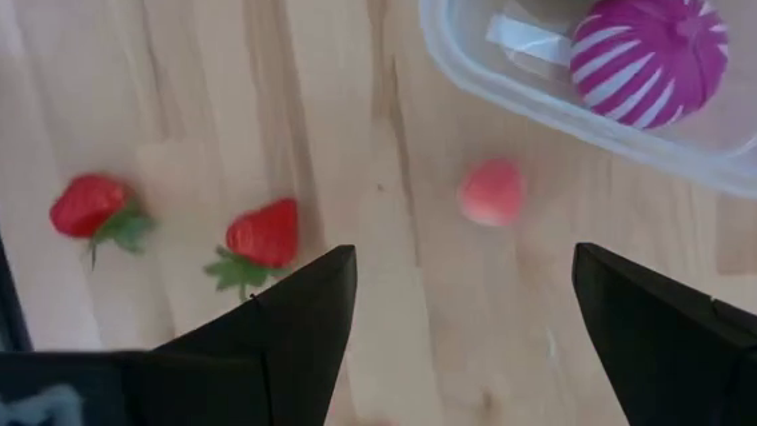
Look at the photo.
Starting your eye at the purple striped ball at [650, 46] in the image and moving it to the strawberry at [262, 237], does your gaze move right or left? left
Imagine wiping the image blank with a sideways stroke beginning at the right border. Does the strawberry at [262, 237] vanish ahead of the centre point? no
